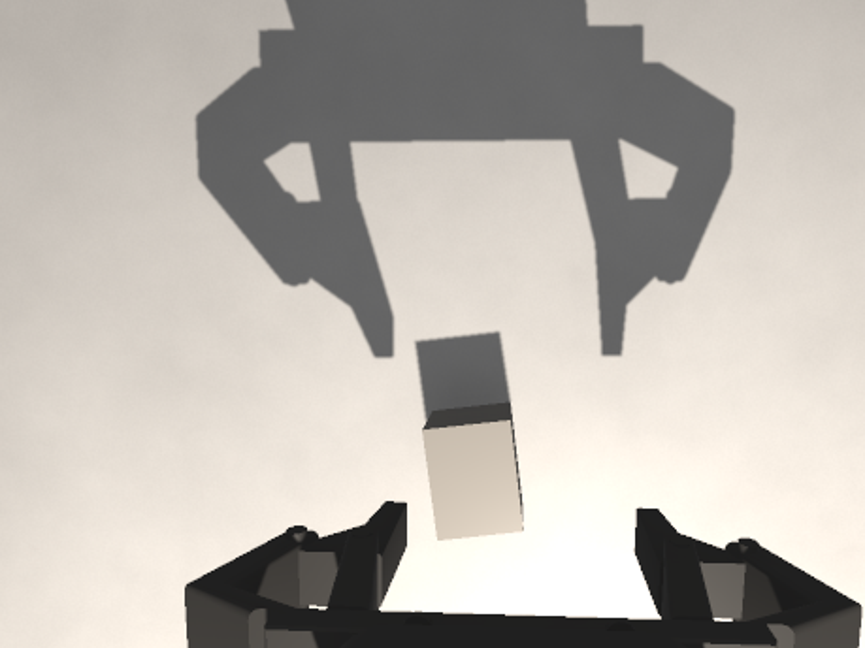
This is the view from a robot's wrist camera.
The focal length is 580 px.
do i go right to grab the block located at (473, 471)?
No
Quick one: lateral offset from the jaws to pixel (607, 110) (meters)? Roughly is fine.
Right 0.03 meters
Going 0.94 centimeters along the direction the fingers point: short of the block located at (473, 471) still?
Yes
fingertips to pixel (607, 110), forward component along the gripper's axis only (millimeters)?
About 46 millimeters
